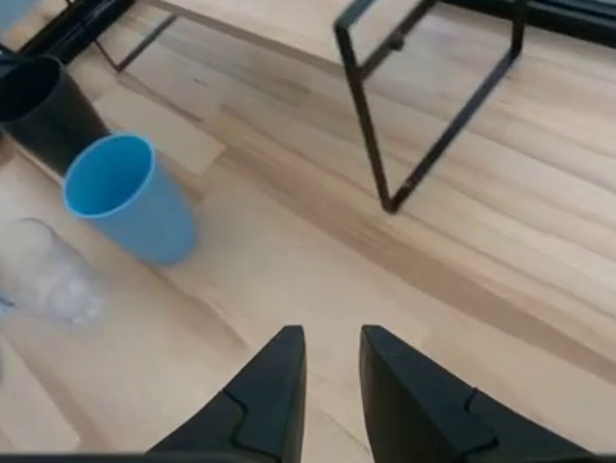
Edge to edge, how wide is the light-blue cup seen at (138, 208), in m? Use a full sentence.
Width-wise, the light-blue cup seen at (138, 208) comes in at 0.068 m.
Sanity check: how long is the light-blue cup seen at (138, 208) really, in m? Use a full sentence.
The object referred to as the light-blue cup seen at (138, 208) is roughly 0.113 m long.
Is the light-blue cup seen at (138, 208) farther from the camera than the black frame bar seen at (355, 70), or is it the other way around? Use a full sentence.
Comparing the light-blue cup seen at (138, 208) with the black frame bar seen at (355, 70), the object at greater depth is the light-blue cup.
